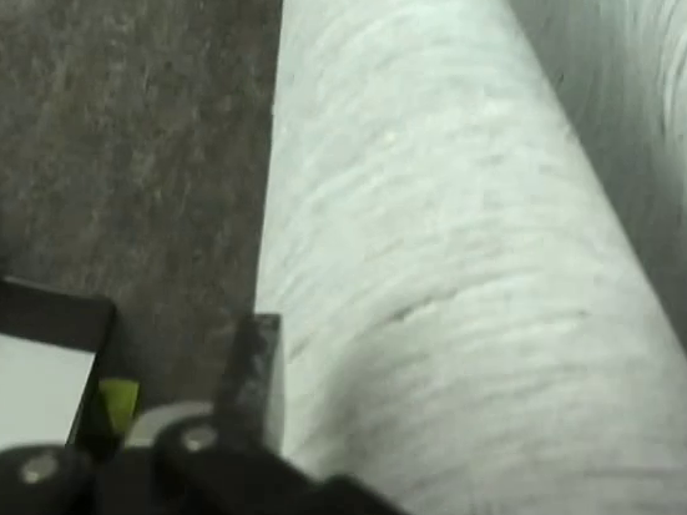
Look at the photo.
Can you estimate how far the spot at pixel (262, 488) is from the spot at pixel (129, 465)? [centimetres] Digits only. 2.3
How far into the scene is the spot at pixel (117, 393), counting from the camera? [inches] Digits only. 79.6
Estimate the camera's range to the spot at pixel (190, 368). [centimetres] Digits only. 203.6
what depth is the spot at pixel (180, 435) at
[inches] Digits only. 4.6
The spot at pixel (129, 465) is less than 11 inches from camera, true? Yep.
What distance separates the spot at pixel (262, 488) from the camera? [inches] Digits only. 4.1
